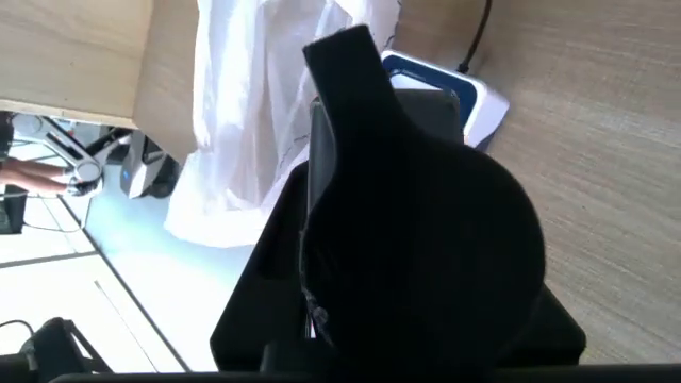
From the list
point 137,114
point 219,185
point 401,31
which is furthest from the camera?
point 137,114

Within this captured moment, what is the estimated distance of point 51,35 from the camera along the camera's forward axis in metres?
0.56

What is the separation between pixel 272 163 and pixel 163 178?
1.79 meters

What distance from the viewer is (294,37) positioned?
0.41 metres

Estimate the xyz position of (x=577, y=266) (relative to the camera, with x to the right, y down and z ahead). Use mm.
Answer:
(170, 55, 246)

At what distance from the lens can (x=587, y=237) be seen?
242 mm

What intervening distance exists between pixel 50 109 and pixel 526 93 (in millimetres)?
730

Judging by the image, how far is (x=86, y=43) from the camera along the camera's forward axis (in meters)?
0.59

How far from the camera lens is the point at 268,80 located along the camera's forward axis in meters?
0.43

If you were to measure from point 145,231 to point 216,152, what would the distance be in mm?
2085

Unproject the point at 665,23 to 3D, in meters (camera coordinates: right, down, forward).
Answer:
(0.211, -0.107, 0.223)

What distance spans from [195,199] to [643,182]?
413 mm

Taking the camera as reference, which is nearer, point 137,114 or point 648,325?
point 648,325

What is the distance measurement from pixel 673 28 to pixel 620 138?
7.3 cm

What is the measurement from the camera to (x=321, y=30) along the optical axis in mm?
391

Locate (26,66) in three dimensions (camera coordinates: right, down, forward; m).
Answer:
(-0.500, -0.197, 0.552)

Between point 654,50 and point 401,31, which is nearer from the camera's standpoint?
point 654,50

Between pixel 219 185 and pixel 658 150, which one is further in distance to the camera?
pixel 219 185

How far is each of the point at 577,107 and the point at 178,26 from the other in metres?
0.61

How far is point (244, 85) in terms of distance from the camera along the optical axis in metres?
0.41

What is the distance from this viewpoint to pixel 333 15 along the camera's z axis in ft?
1.25

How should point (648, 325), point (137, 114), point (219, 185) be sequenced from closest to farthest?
point (648, 325) → point (219, 185) → point (137, 114)

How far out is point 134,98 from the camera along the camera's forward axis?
0.68 meters
